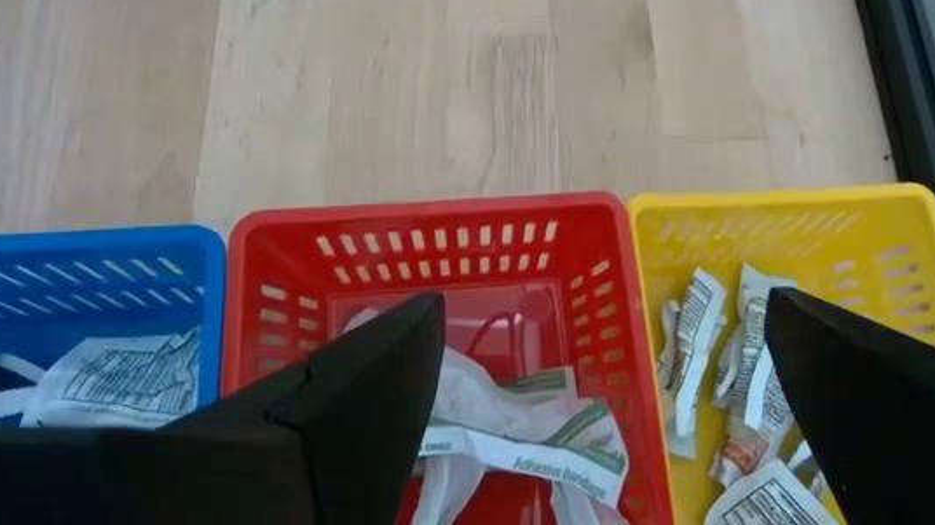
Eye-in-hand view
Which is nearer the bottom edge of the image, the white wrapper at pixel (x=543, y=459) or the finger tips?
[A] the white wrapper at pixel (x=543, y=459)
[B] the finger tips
A
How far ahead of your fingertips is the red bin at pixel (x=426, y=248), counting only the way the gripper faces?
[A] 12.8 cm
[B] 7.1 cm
B
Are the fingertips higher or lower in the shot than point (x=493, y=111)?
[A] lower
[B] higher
A
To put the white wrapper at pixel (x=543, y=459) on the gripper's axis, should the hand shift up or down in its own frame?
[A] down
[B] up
A
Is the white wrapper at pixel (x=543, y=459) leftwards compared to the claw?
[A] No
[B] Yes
B
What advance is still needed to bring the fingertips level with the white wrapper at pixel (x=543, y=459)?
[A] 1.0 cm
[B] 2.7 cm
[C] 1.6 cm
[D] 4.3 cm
B
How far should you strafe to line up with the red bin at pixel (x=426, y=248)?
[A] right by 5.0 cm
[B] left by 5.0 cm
B
